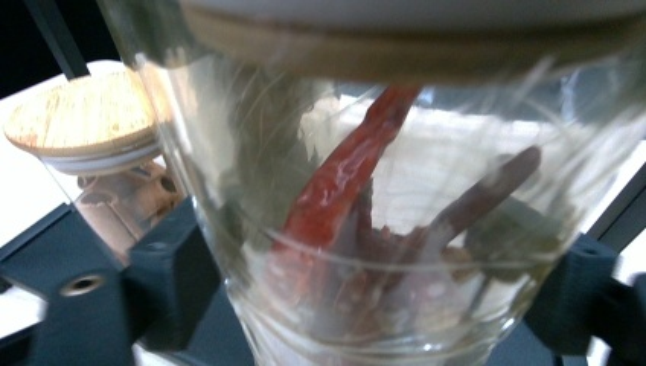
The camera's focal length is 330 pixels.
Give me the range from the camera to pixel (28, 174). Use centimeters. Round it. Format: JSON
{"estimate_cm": 27}
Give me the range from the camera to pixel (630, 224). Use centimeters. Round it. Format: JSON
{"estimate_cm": 12}
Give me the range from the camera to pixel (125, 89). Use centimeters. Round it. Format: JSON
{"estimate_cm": 14}
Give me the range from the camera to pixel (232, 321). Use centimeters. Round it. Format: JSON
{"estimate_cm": 16}
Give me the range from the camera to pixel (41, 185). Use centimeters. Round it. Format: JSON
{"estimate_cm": 26}
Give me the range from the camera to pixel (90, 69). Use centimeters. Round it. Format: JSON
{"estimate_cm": 43}
